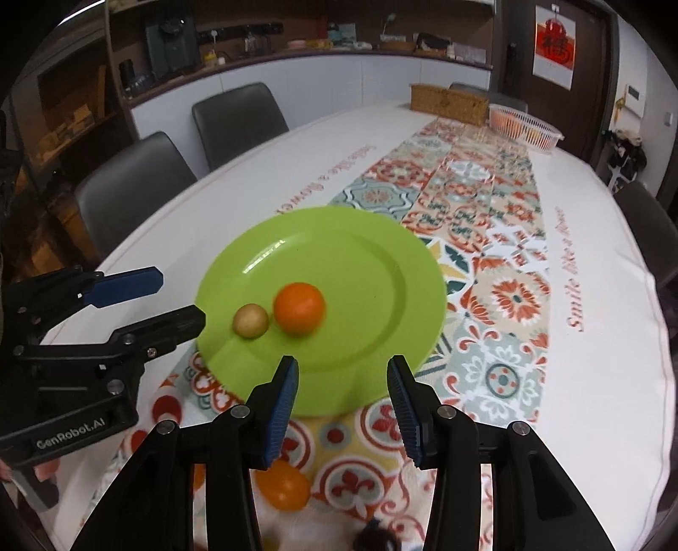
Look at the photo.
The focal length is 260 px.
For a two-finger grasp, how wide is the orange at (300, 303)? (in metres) 0.039
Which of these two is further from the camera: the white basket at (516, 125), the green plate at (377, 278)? white basket
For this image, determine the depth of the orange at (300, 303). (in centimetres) 18.9
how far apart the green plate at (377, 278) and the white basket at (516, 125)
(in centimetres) 73.3
